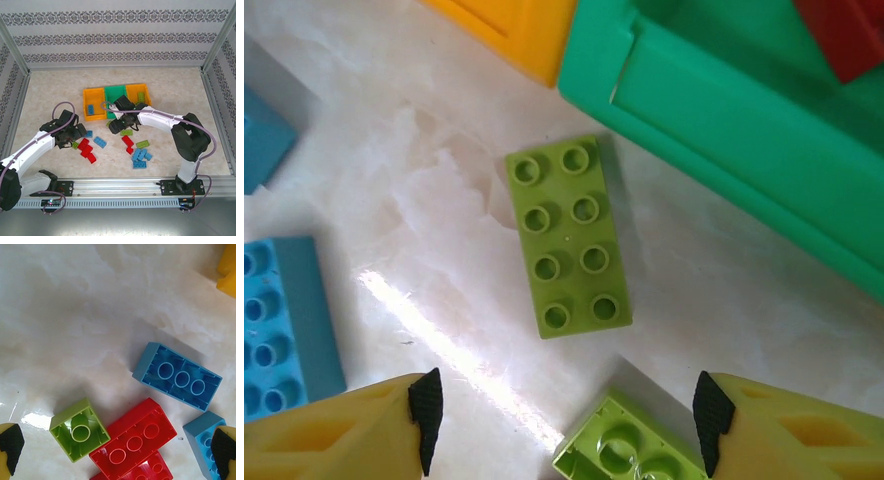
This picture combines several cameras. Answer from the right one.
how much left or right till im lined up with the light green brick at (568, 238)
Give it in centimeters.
Right by 0.1 cm

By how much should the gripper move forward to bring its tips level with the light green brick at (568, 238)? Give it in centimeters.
4.8 cm

